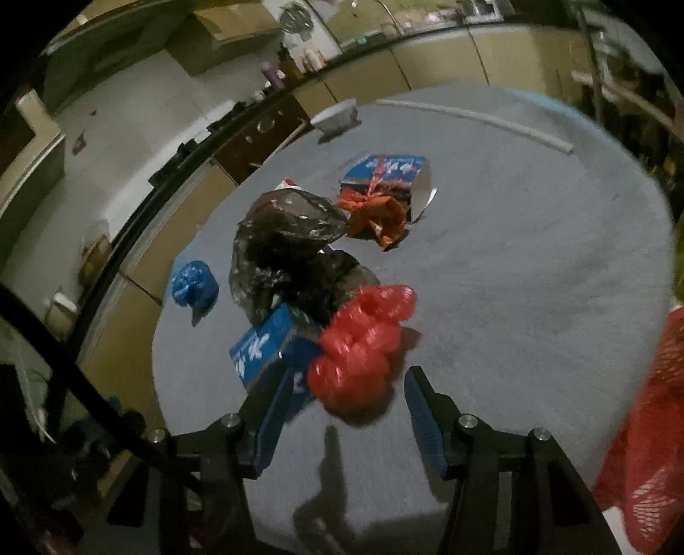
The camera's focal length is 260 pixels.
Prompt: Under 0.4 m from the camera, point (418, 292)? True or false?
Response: true

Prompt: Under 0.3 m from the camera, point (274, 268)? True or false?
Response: true

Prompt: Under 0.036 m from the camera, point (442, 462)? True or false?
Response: false

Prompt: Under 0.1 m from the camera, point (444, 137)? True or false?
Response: false

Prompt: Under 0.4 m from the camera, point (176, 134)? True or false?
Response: false

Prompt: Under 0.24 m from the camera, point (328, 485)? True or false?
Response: true

